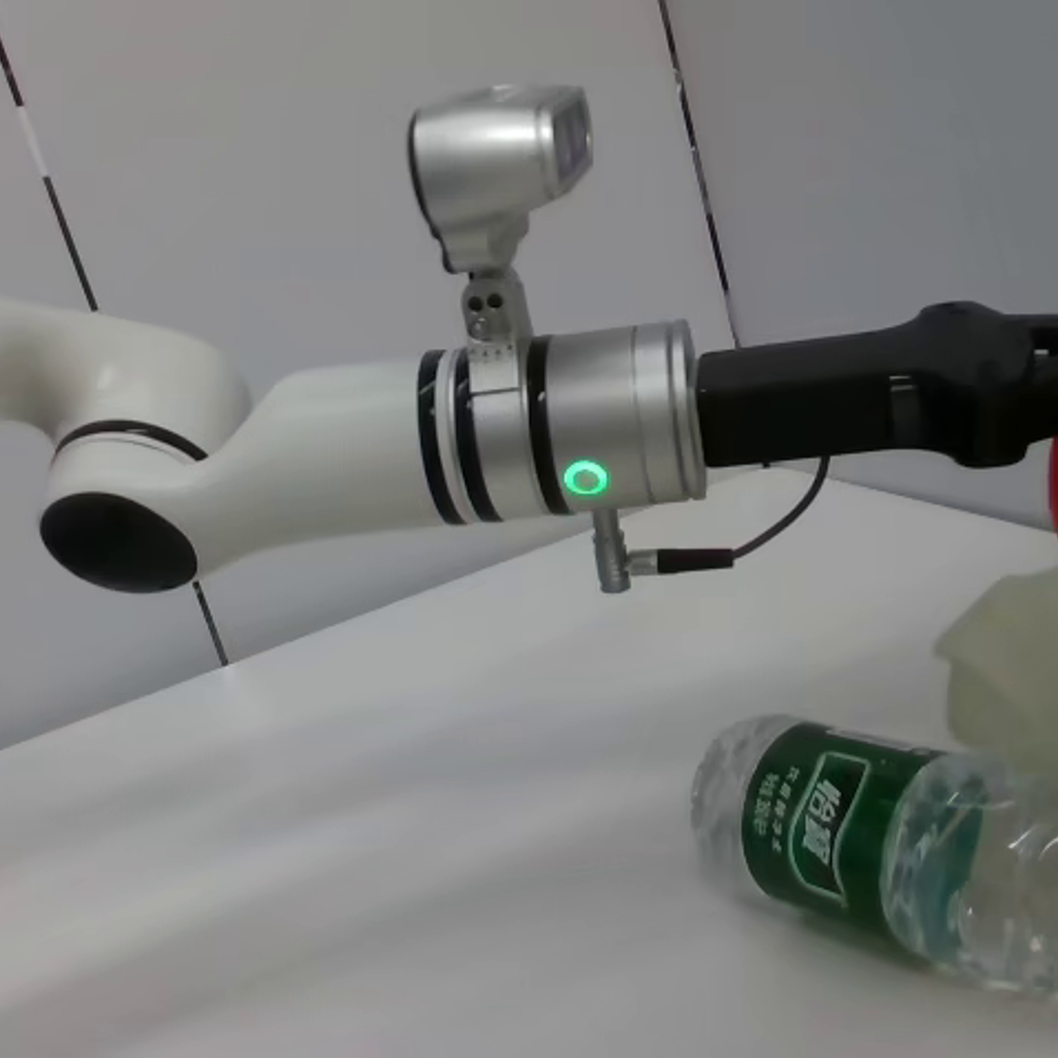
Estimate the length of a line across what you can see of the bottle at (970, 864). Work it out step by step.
Physical size ≈ 5.9 cm
Edges: (935, 963), (1006, 768)
Apparent size = √((1006 - 935)² + (963 - 768)²) = 208 px
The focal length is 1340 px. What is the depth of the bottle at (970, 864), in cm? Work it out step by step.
Depth = focal length × physical size / apparent size = 1340 × 5.9 / 208 = 38.0 cm
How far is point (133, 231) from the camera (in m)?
0.826
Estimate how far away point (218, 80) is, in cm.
81.7
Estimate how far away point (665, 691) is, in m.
0.651
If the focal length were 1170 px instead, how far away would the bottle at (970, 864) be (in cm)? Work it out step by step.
Depth = focal length × physical size / apparent size = 1170 × 5.9 / 208 = 33.2 cm
